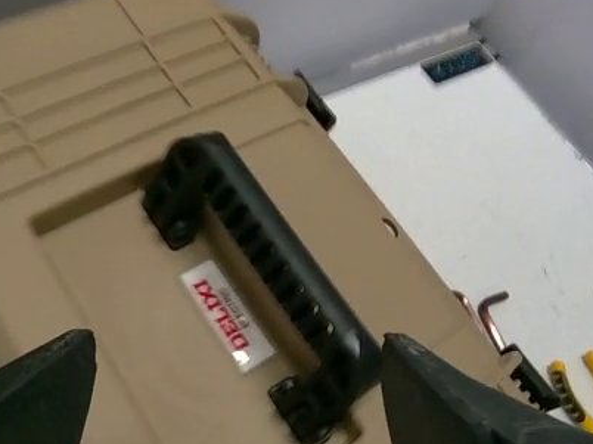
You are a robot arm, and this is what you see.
Sideways, where's the toolbox handle compared to the fingertips? Answer in a sentence. It comes to 0.019 m to the left.
Project the fingertip-to-toolbox handle vector onto the approach axis: how long is it? Tell me briefly. Looks like 0.116 m.
